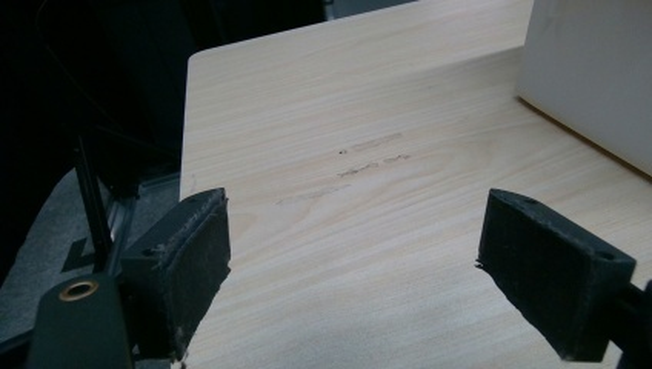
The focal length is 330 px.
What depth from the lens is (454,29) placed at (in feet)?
1.281

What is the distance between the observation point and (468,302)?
15.6cm

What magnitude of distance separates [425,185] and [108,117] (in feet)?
4.125

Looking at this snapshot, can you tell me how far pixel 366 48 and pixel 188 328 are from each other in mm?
374

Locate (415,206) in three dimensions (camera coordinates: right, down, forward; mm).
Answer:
(55, 13, 203)

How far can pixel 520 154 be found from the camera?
222mm

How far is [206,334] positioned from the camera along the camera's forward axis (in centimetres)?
16.3

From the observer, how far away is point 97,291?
0.061m

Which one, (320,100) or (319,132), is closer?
(319,132)

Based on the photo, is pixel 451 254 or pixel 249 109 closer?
pixel 451 254

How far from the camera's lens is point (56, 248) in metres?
1.130

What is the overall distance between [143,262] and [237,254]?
136mm

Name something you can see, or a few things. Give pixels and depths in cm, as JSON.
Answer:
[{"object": "box wall", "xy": [591, 76], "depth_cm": 20.3}]

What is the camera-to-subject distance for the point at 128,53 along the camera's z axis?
1143mm

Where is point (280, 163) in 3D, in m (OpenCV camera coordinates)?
(-0.035, -0.016, 0.254)

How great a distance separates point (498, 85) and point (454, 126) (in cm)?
7.4

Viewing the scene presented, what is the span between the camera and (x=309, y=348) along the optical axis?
151mm

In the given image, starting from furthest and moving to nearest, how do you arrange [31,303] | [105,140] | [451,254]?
[105,140], [31,303], [451,254]
